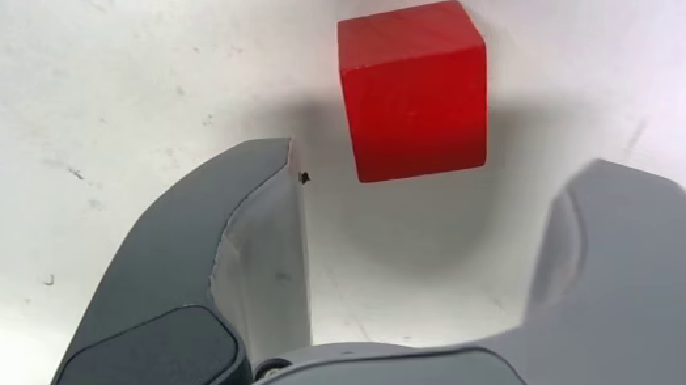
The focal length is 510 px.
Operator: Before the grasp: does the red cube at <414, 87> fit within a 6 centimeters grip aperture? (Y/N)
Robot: Y
